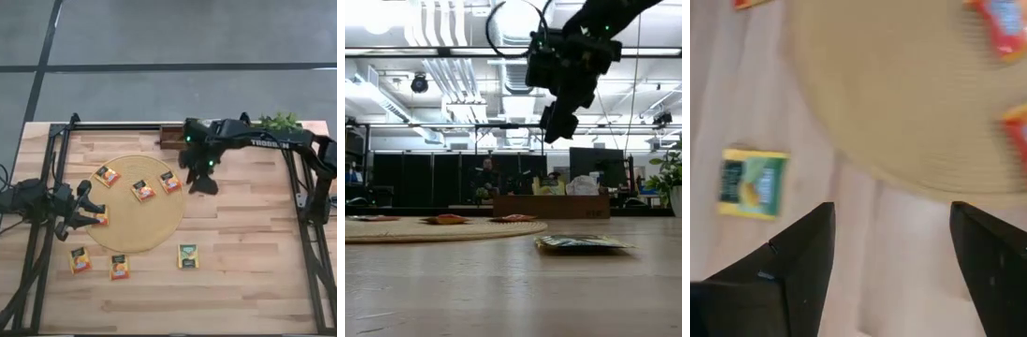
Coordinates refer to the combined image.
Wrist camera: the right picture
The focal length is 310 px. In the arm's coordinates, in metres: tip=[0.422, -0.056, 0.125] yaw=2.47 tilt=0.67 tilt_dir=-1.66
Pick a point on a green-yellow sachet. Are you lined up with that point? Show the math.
Green-yellow sachet: at (753, 183)
Spot straight below the gripper: (955, 223)
Offset right in the picture ≈ -0.191 m
Offset up in the picture ≈ 0.038 m
Picture right, in the arm's axes = (cos(yaw), sin(yaw)) = (cos(2.47), sin(2.47)) = (-0.783, 0.622)
Picture up, in the arm's axes = (-sin(yaw), cos(yaw)) = (-0.622, -0.783)
Move = offset right × picture right + offset up × picture up = -0.191 × (-0.783, 0.622) + 0.038 × (-0.622, -0.783) = (0.126, -0.149) m
Target = tip + move = (0.422, -0.056) + (0.126, -0.149) = (0.548, -0.205) m
Length of the move = √(0.126² + (-0.149)²) = 0.195 m
Lined up (within 0.02 m)? 0.195 ≥ 0.02, so no
